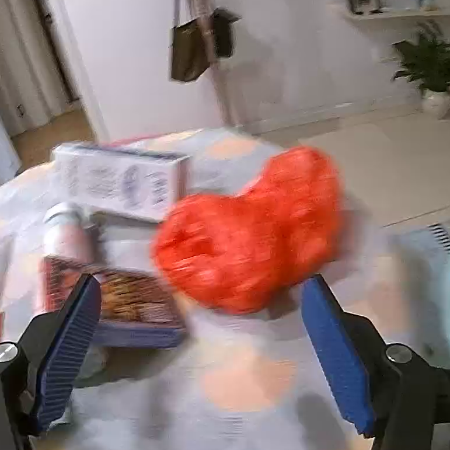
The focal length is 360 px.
Input: Which of the image's two halves, left or right, should you print if you want the potted plant out of the print?
Output: Left
Input: Applying a synthetic depth-of-field filter focused right near the lens, which would lose more detail, the pink-and-white bottle near (71,232) or the potted plant?
Output: The potted plant
Input: Sweeping your eyes across the image from right to left, which do you reach first, the potted plant or the pink-and-white bottle near (71,232)?
Output: The potted plant
